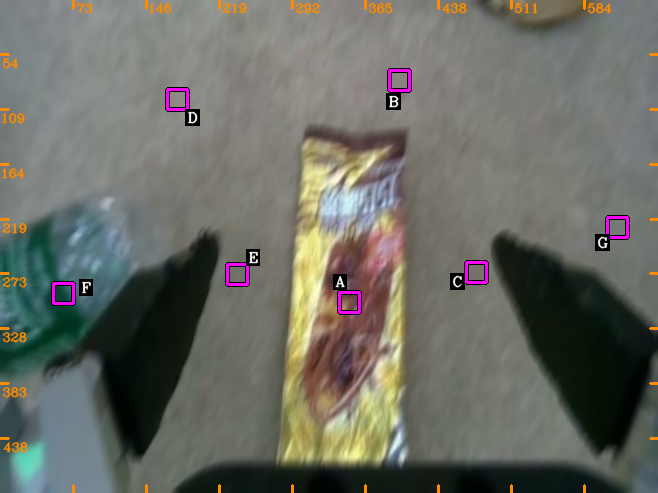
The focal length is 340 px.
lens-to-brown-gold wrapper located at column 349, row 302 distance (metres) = 0.205
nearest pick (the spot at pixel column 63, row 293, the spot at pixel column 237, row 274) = spot at pixel column 63, row 293
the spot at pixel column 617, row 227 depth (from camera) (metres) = 0.231
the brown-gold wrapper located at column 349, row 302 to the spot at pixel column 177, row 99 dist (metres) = 0.176
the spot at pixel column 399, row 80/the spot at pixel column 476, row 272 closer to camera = spot at pixel column 476, row 272
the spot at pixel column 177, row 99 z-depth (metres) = 0.253
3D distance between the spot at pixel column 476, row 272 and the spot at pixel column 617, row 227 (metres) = 0.105
